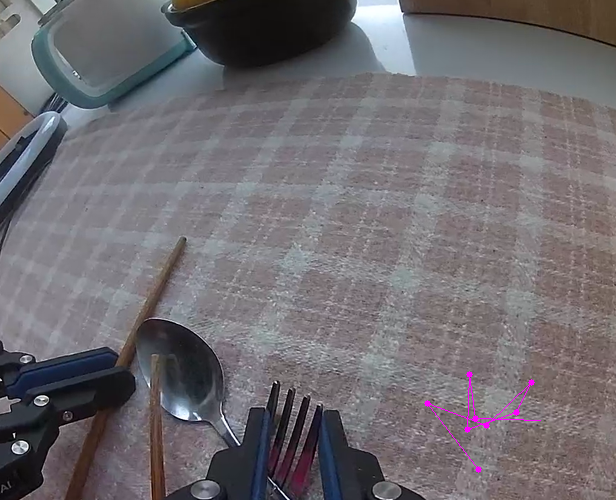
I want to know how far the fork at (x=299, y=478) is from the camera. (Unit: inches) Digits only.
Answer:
4
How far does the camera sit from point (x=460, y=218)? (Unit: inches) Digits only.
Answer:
6
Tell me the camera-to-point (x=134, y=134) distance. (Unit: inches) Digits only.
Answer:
12
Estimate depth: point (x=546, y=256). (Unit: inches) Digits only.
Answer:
5
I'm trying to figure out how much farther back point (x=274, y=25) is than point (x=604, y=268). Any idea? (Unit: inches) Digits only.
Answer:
5
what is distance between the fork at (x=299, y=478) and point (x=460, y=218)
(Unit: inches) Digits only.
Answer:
5
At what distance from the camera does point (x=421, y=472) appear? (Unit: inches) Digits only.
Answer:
4
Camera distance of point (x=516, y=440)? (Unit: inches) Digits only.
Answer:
4
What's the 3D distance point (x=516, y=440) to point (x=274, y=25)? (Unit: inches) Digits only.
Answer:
12
